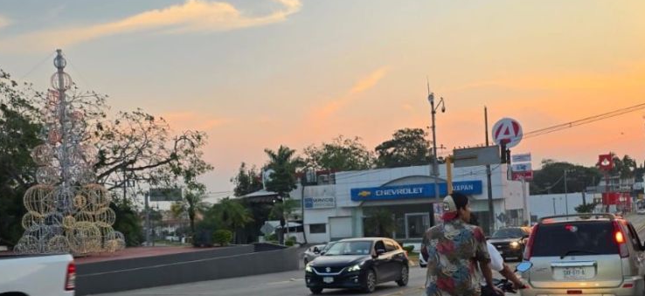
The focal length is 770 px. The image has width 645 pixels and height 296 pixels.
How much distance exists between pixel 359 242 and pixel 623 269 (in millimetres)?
9877

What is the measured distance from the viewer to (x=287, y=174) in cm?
7955

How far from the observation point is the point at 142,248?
41690 mm

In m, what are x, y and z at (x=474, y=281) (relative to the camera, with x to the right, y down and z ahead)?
(1.22, 1.07, 6.13)

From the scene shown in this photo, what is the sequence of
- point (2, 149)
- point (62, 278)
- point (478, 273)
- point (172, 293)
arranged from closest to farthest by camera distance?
1. point (478, 273)
2. point (62, 278)
3. point (172, 293)
4. point (2, 149)

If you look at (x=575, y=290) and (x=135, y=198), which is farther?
(x=135, y=198)

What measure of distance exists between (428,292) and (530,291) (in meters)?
5.36

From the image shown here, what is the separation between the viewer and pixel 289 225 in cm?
7087

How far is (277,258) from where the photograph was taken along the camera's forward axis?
34.4 meters

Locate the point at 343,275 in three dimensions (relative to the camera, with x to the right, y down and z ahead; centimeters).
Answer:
(50, 307, 1838)

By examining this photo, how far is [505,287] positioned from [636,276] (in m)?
5.07

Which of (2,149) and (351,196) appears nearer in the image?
(2,149)

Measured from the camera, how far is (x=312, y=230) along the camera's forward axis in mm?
68419

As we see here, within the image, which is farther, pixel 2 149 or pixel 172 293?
pixel 2 149

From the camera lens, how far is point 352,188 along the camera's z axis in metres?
65.5

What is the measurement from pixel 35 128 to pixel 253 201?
127 ft

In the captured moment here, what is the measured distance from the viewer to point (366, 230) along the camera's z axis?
63348mm

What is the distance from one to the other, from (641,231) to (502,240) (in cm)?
3976

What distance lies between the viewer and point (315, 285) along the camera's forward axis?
18634mm

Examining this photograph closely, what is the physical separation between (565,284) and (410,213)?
53.7 m

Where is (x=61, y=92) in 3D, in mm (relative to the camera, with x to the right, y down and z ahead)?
(-10552, -2260, 31051)

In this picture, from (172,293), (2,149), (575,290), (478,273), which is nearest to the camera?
(478,273)

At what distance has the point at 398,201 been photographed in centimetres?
6359
